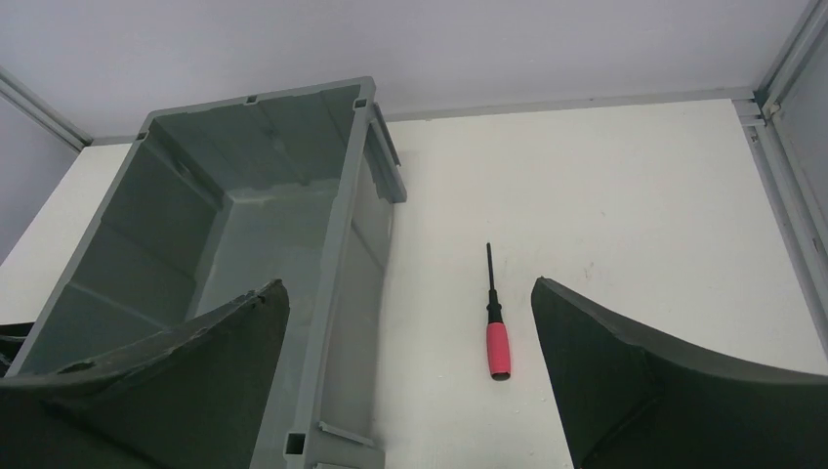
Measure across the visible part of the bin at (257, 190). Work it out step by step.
Physical span ≈ 30.7 cm
Opposite edges: (76, 252), (383, 278)
Apparent span = √((383 - 76)² + (278 - 252)²) = 308 px
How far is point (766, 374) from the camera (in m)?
0.07
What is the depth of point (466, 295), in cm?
47.7
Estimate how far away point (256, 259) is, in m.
0.56
